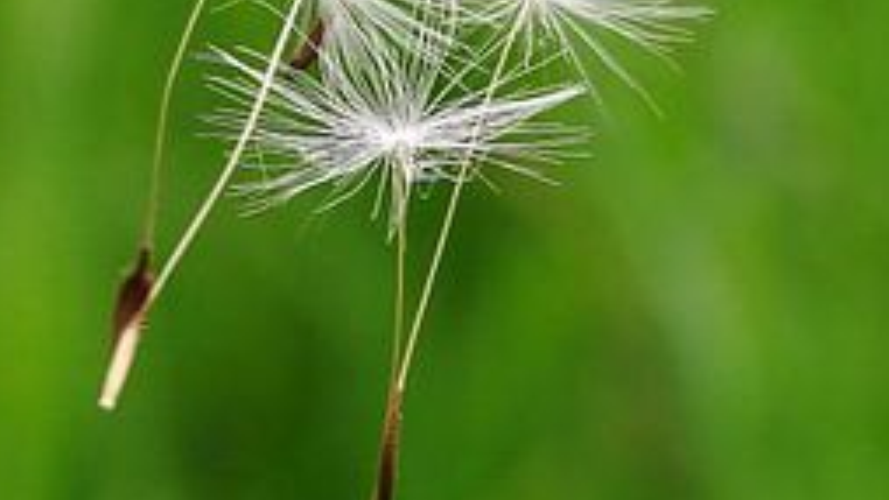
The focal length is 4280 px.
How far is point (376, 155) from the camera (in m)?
0.123
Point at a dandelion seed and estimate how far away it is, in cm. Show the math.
Position in the image: (393, 124)
Edges: (218, 120), (575, 127)
Size in the image = √((575 - 218)² + (127 - 120)²) = 357 px
Actual size ≈ 1.0 cm
Depth = focal length · actual size / size in the image = 4280 · 1.0 / 357 = 12.0 cm
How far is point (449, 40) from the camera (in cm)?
12.2
